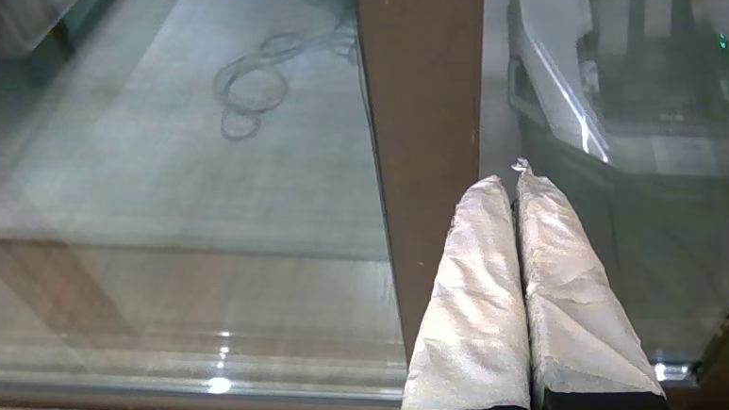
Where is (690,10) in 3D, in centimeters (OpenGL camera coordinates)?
(24.2, 14.6, -43.3)

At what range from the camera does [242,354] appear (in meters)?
1.006

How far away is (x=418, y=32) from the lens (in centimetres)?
40.1

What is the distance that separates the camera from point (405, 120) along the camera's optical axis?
0.465m

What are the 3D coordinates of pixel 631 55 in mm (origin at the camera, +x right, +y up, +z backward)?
(208, 118, -462)

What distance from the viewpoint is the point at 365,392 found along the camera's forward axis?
41.34 inches

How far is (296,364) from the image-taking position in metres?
1.023

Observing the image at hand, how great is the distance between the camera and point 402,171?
20.25 inches

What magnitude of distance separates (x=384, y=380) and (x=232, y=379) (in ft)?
0.892

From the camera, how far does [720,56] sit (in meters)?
0.467

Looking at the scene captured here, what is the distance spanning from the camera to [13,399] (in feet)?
3.775

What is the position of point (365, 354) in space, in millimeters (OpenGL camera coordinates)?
(3, -236, -972)

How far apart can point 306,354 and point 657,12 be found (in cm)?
73.8

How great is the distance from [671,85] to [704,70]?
28mm

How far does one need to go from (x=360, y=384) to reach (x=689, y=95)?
2.392ft

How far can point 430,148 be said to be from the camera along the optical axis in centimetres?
48.7
